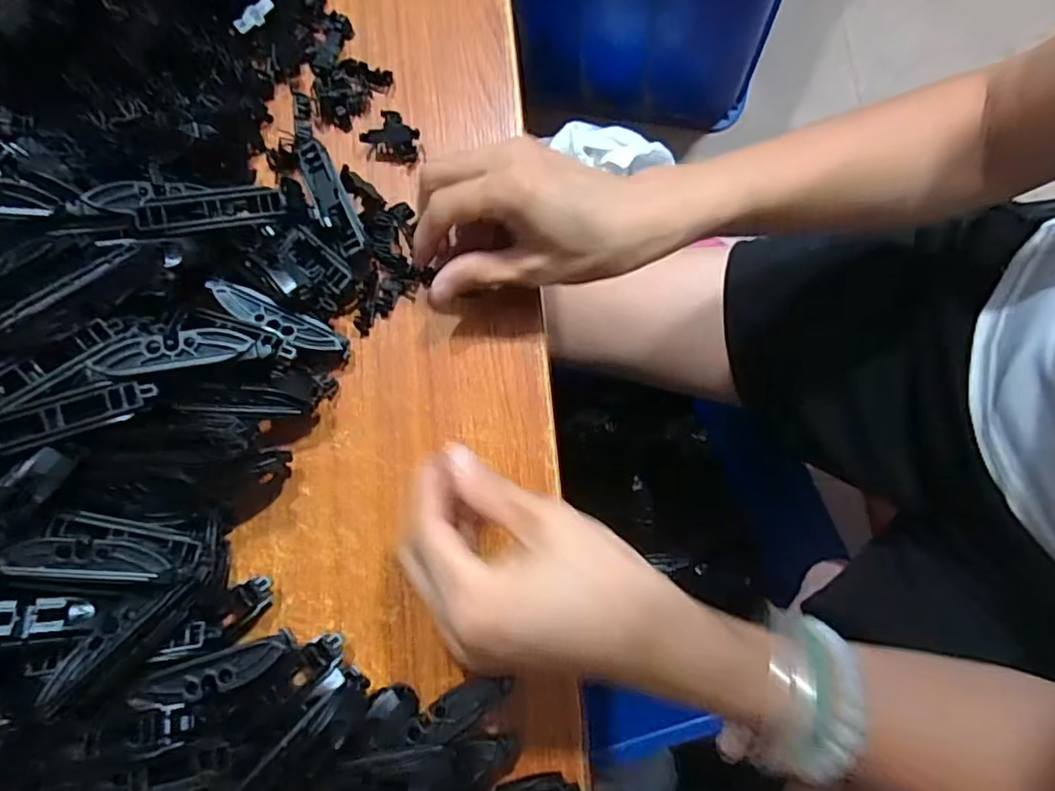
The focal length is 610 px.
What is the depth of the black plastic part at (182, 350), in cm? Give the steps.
Endpoints: (88, 364), (253, 339)
Actual size ≈ 7.9 cm
Size in the image = √((253 - 88)² + (364 - 339)²) = 167 px
Depth = focal length × actual size / size in the image = 610 × 7.9 / 167 = 28.9 cm
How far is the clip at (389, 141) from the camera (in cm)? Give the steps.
Endpoints: (358, 136), (420, 136)
Actual size ≈ 3.6 cm
Size in the image = 420 - 358 = 62 px
Depth = focal length × actual size / size in the image = 610 × 3.6 / 62 = 35.4 cm
